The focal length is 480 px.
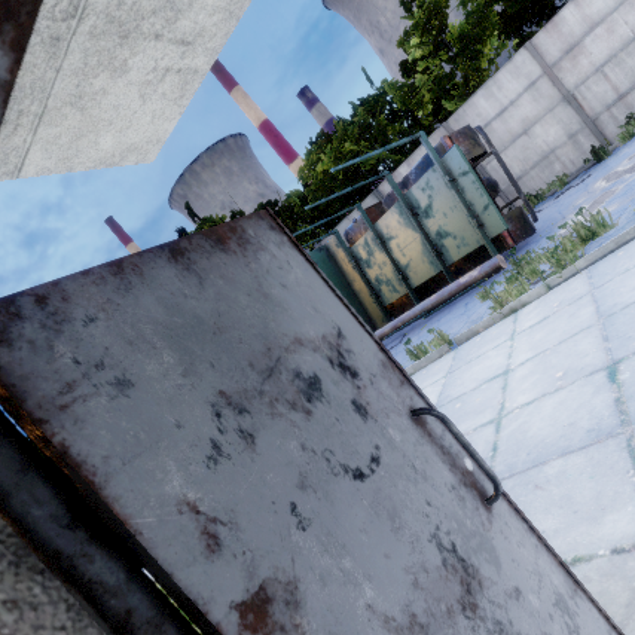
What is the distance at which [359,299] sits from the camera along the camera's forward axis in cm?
1511

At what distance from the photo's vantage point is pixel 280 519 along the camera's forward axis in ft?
3.29

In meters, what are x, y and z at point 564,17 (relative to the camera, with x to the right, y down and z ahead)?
(6.46, -7.83, 13.91)

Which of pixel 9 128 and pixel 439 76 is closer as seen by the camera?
pixel 9 128

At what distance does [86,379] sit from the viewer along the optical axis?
882 millimetres

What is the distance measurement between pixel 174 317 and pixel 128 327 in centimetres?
14

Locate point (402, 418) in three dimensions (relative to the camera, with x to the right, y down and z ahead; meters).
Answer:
(0.28, 0.35, 1.59)

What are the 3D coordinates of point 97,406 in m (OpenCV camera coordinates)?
(-0.42, 0.17, 0.86)

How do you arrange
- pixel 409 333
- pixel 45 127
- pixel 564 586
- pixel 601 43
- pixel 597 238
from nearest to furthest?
pixel 45 127
pixel 564 586
pixel 597 238
pixel 409 333
pixel 601 43

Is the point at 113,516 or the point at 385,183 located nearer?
the point at 113,516

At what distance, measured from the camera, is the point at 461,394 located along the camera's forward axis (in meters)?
5.69

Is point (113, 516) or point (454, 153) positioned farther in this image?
point (454, 153)

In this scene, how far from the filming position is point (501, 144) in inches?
604

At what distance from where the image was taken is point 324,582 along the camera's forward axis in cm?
99

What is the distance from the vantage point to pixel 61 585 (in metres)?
0.71

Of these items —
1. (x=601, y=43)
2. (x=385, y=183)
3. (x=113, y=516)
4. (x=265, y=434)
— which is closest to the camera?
(x=113, y=516)

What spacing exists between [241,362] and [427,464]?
739 mm

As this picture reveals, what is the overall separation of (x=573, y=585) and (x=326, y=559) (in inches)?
49.8

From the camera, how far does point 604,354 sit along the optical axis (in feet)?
13.8

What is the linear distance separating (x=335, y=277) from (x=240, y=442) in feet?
46.2

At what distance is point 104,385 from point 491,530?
134 centimetres

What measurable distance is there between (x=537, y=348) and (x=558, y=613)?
13.6ft

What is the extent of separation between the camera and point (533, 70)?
14470mm
